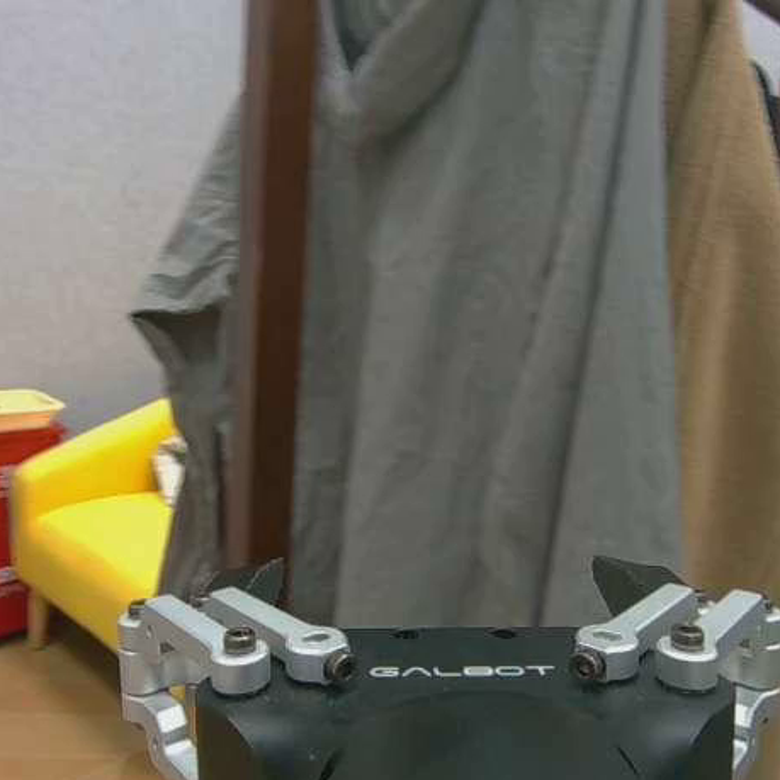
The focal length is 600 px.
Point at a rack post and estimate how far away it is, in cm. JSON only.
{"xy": [276, 289], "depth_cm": 46.3}
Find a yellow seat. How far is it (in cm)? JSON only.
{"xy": [116, 529], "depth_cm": 151.0}
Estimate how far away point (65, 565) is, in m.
1.44
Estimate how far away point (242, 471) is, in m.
0.49
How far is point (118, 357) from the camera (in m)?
1.91
